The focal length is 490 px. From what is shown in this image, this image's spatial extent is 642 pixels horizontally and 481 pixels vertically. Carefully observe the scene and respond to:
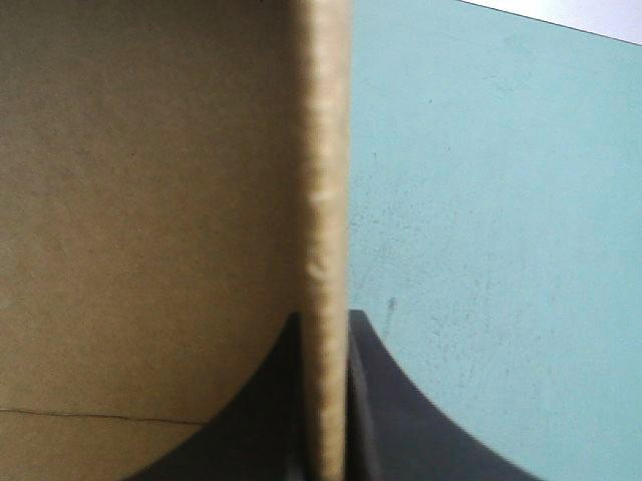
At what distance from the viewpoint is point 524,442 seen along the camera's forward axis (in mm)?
407

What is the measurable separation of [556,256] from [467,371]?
141mm

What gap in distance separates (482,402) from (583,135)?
0.29 m

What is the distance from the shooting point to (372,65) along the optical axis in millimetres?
516

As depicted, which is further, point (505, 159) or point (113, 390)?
point (505, 159)

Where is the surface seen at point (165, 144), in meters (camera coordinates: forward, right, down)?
(0.157, -0.049, -0.023)

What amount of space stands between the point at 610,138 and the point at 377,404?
0.54 m

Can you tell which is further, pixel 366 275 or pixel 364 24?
pixel 364 24

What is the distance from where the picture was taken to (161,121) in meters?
0.15

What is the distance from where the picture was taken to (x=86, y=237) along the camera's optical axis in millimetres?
167

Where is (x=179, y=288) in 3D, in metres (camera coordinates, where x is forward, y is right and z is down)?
(0.171, -0.048, 0.024)

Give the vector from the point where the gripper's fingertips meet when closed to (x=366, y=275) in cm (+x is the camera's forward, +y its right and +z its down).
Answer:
(31.9, 4.1, 2.0)

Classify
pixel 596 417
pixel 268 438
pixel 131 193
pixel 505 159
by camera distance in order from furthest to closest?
pixel 505 159 → pixel 596 417 → pixel 131 193 → pixel 268 438

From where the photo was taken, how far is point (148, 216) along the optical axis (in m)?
0.16

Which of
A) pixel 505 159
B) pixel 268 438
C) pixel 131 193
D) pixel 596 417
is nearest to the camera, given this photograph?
pixel 268 438

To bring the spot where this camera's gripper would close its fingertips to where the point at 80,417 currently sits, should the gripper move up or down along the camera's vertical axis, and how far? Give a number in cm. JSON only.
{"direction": "down", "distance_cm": 4.3}

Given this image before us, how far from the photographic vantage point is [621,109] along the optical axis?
529 millimetres

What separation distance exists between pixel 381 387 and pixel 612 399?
435 millimetres

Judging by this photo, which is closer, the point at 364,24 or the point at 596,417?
the point at 596,417

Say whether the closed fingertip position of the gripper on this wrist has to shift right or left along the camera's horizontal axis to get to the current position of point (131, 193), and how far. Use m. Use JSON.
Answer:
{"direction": "left", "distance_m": 0.062}

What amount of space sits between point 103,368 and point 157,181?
74 mm

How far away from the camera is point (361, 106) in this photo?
49.8 cm

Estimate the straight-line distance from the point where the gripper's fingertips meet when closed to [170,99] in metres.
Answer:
0.09

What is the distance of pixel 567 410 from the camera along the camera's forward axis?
0.42 meters

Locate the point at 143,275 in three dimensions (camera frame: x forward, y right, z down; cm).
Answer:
(17.0, -6.0, 2.0)

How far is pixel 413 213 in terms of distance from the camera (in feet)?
1.53

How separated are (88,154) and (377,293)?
1.040 ft
